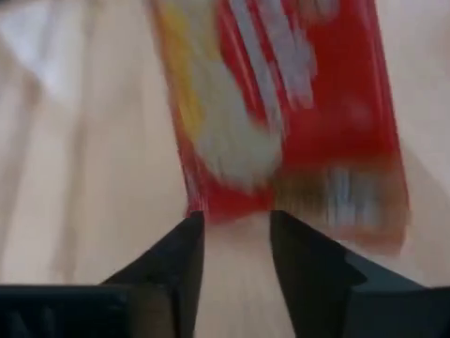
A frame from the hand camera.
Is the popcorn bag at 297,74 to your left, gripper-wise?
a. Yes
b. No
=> b.
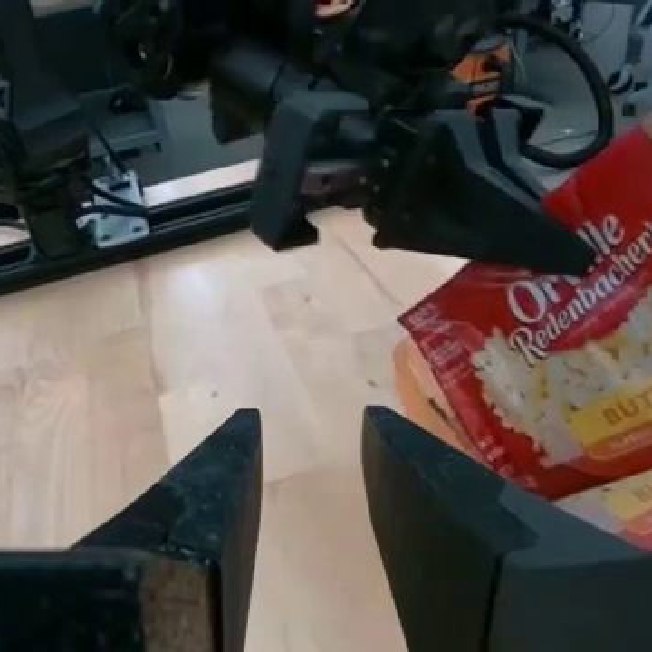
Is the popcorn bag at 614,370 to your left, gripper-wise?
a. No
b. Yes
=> a.
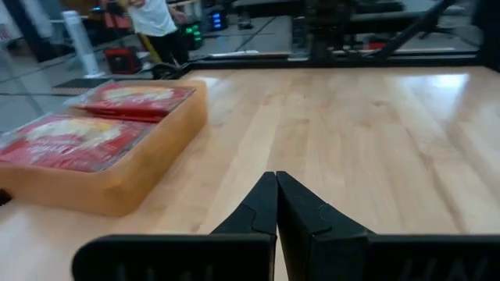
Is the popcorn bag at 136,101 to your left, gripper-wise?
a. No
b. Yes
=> b.
